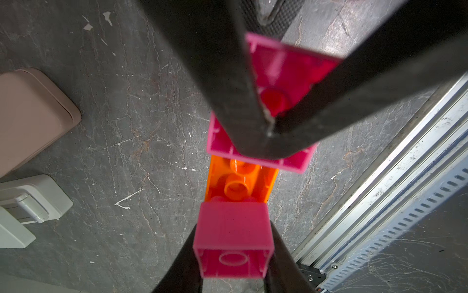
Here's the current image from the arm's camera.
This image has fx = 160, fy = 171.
Would panning the wrist camera slightly left bring the beige case at (39, 114) nearer the image centre?
Yes.
Which way should the beige case at (39, 114) slide to get closer to the centre of the photo, left or right?
Right.
